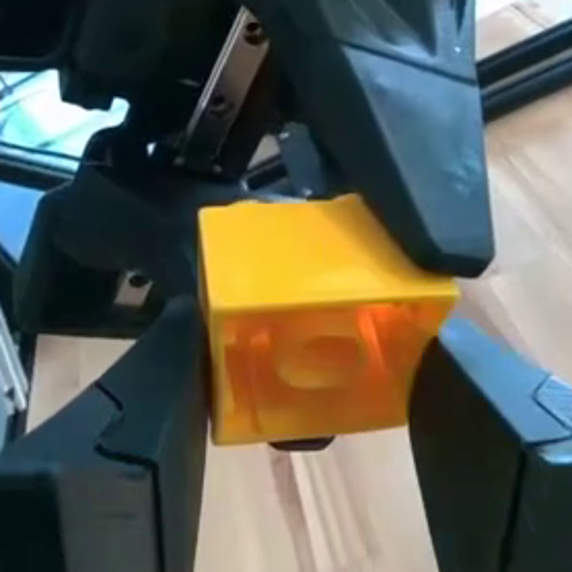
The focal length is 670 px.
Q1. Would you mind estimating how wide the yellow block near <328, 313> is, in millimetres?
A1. Roughly 32 mm

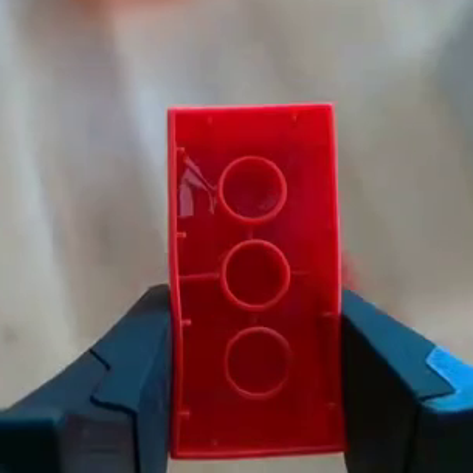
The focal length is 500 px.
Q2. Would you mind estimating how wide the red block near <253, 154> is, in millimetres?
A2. Roughly 31 mm

